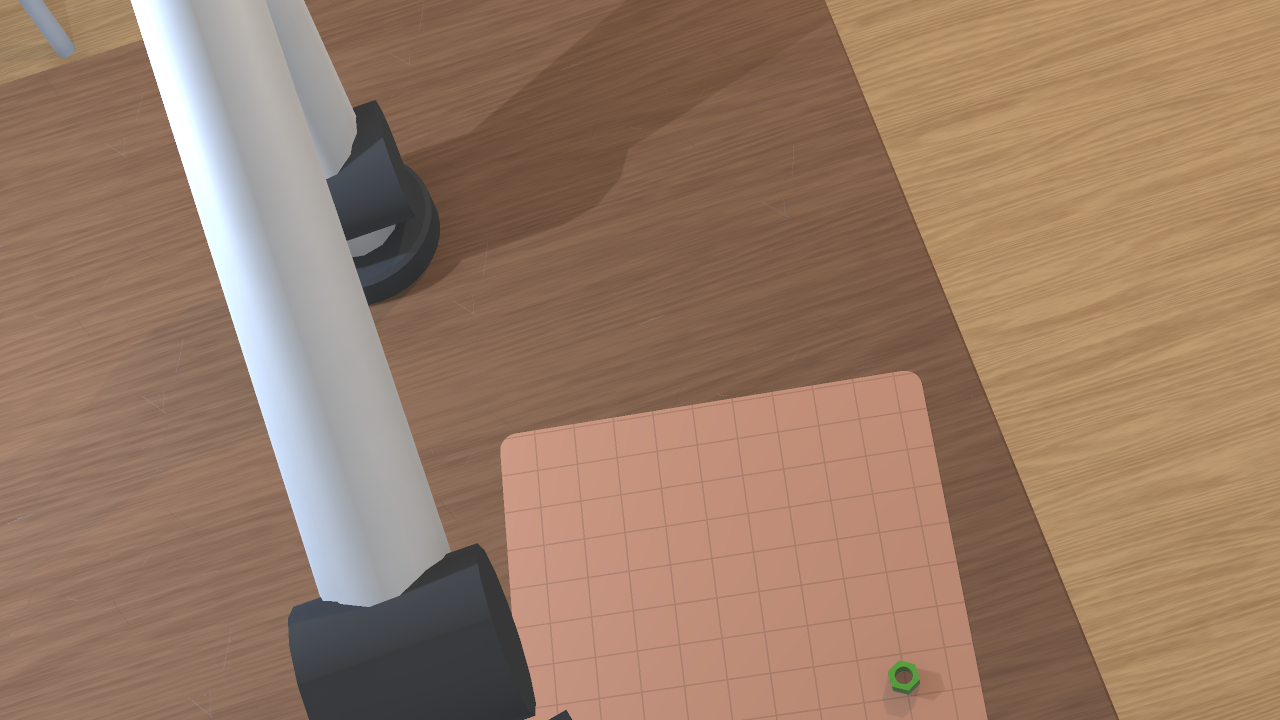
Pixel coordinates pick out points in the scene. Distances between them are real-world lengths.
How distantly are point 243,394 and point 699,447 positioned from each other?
369mm

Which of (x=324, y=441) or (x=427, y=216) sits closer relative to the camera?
(x=324, y=441)

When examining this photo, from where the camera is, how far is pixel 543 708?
128.8 centimetres

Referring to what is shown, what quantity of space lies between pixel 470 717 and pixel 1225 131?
1.69m

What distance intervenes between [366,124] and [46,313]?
0.34 metres

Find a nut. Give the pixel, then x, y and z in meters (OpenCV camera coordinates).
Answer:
(900,668), at (0.178, 0.211, 1.253)

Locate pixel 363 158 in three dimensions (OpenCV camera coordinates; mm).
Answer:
(-206, -150, 1366)

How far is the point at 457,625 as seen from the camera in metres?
0.93

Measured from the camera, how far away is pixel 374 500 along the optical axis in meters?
0.96

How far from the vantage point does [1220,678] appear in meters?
2.02

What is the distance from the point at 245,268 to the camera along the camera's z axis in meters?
0.99

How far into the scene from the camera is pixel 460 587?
93.8 cm

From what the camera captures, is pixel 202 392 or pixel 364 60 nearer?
pixel 202 392

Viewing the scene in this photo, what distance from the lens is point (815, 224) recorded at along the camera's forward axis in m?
1.43

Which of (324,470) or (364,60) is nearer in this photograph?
(324,470)

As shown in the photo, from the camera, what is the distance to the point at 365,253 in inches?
56.82

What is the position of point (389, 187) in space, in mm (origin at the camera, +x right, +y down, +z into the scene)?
(-188, -129, 1372)

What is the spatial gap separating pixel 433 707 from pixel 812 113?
709mm
